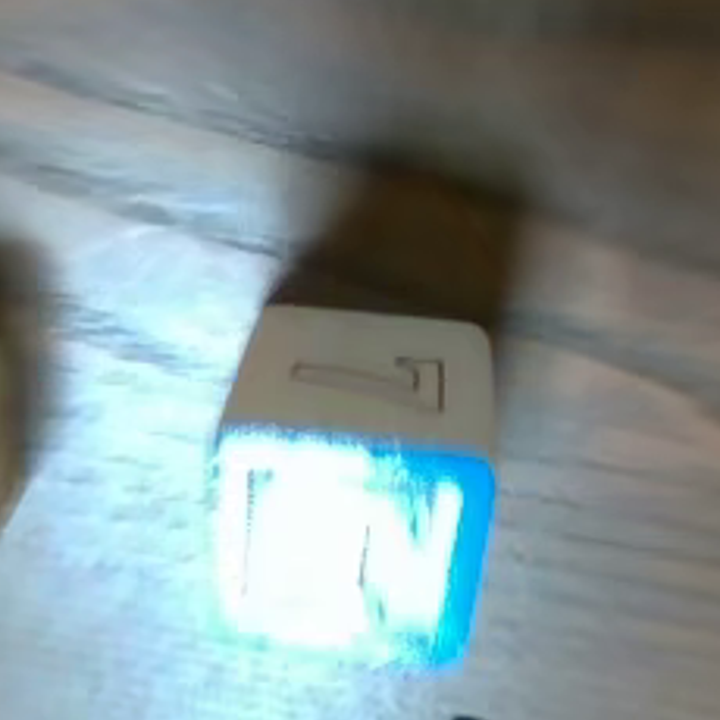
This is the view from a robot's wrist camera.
From where this photo was taken, how far away is the block seen at [352, 458]?
A: 11 centimeters
B: 21 centimeters
C: 5 centimeters
Answer: A: 11 centimeters
Width across the block seen at [352, 458], please.
A: 6 centimeters
B: 11 centimeters
C: 3 centimeters
Answer: C: 3 centimeters
